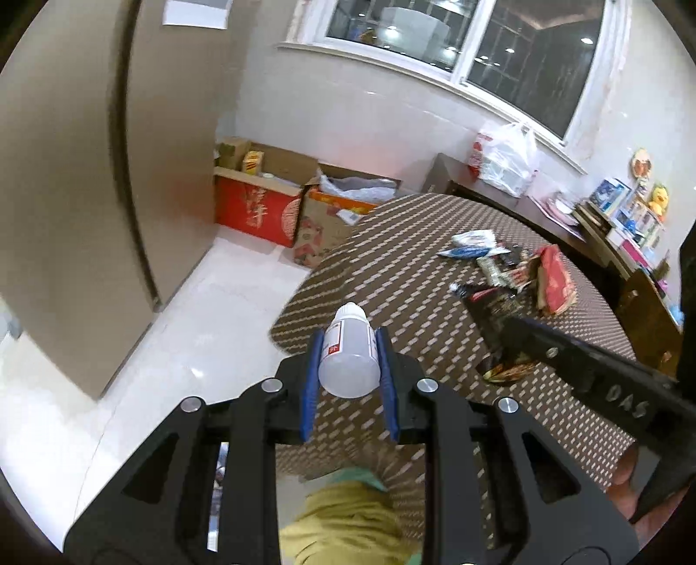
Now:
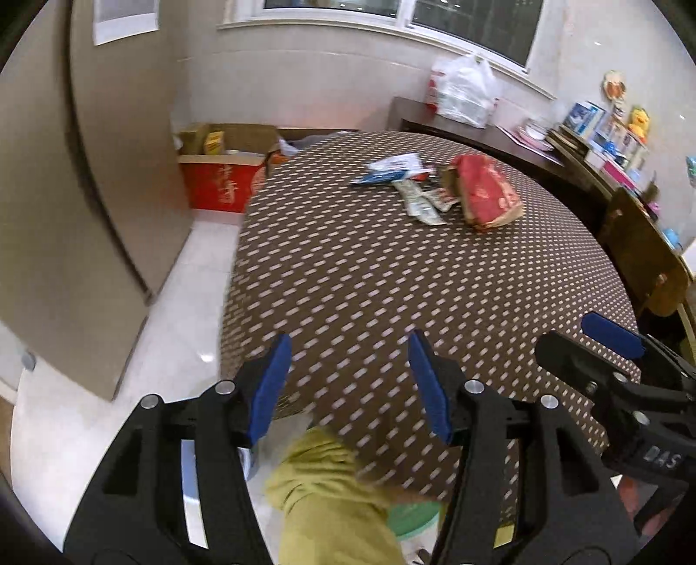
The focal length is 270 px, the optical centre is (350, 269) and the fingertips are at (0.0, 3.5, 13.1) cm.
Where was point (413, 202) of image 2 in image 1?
[494, 281]
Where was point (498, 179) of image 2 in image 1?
[562, 269]
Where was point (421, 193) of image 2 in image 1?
[500, 273]
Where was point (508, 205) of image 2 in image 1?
[568, 294]
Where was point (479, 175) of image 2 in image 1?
[552, 266]
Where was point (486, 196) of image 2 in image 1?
[555, 285]
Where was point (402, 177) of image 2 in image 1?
[484, 255]
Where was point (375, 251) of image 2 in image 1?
[463, 325]
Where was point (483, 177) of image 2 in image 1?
[553, 267]
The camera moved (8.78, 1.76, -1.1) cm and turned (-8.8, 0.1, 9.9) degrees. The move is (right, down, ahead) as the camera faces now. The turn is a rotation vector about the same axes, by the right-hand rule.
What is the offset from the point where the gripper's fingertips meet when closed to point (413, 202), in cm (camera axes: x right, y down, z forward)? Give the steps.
Same point in image 1: (494, 281)
Lens distortion: too large to triangulate
Depth: about 27.3 cm
Right of the camera: about 6.7 cm
Down from the camera: about -7.0 cm
From the fingertips = (right, down, depth) - fingertips = (6.7, -7.0, 27.3) - (0.0, 3.5, 13.1) = (6.7, -10.5, 14.2) cm
Between the fingers? no
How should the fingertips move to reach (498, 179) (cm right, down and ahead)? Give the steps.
Same point in image 1: (562, 269)
Lens distortion: too large to triangulate
Depth: about 26.9 cm
Right of the camera: about 17.4 cm
Down from the camera: about -10.5 cm
From the fingertips = (right, down, depth) - fingertips = (17.4, -10.5, 26.9) - (0.0, 3.5, 13.1) = (17.4, -14.0, 13.8) cm
Between the fingers? no
